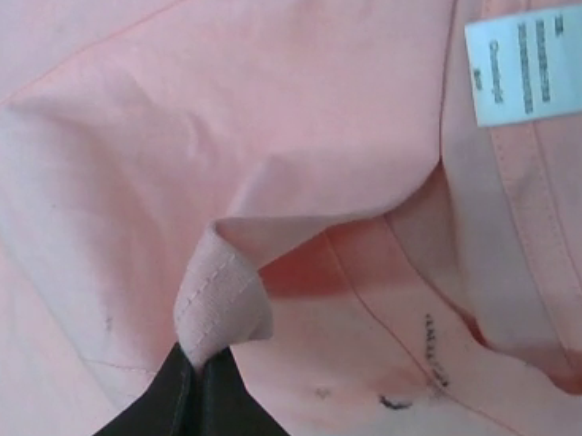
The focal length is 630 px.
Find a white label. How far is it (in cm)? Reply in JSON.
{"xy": [549, 62], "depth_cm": 15.0}
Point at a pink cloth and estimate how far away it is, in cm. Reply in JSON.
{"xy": [105, 126], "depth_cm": 23.9}
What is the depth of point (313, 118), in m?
0.20
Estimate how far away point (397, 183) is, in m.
0.18
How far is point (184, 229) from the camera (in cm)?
23.0
